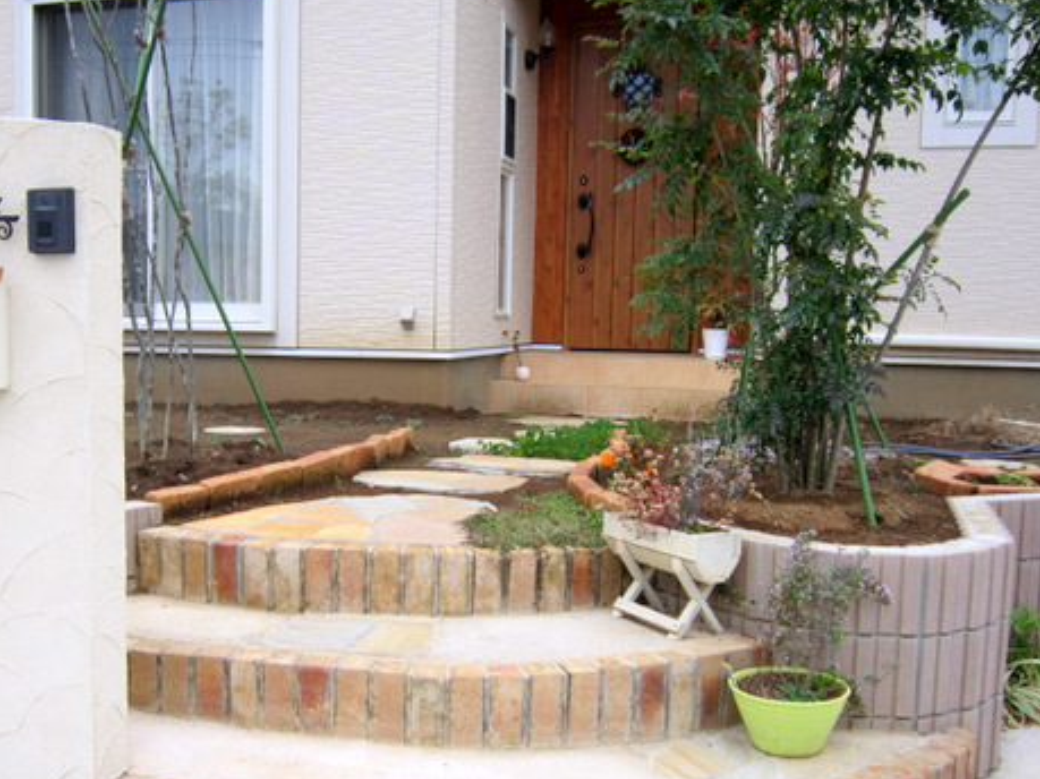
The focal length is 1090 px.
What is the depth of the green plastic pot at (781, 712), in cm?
280.3
